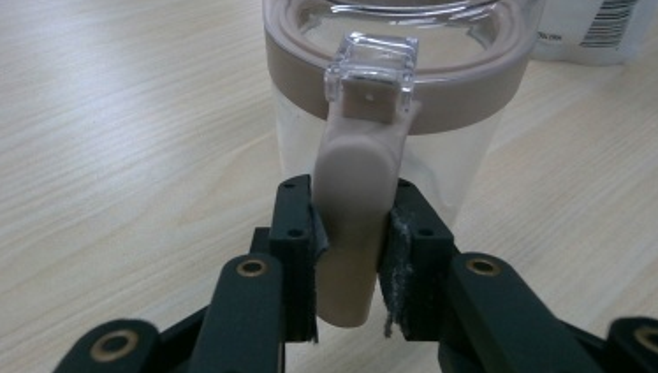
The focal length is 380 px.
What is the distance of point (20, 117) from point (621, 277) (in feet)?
1.054

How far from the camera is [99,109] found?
226mm

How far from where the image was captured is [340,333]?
0.143 meters

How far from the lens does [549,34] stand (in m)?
0.254

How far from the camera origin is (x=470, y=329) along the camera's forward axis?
0.063 metres

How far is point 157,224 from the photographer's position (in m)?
0.172

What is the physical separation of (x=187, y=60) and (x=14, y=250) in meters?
0.162

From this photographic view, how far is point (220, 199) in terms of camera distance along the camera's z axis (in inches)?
7.20

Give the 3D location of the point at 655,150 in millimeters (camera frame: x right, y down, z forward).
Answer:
(176, -20, 212)

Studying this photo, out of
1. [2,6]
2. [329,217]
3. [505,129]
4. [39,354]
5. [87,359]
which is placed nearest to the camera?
[87,359]

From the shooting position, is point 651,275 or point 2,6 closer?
point 651,275

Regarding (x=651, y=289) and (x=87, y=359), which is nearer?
(x=87, y=359)

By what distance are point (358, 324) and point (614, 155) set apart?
18.9 cm

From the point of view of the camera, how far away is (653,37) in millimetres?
297

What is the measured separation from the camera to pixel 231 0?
1.094 feet

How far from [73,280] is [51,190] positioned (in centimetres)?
5.8

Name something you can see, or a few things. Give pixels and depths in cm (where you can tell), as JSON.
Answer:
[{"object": "beige handle", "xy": [350, 224], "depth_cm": 8.4}, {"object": "jar", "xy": [398, 81]}]

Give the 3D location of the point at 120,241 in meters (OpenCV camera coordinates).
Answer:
(-0.092, 0.025, 0.165)
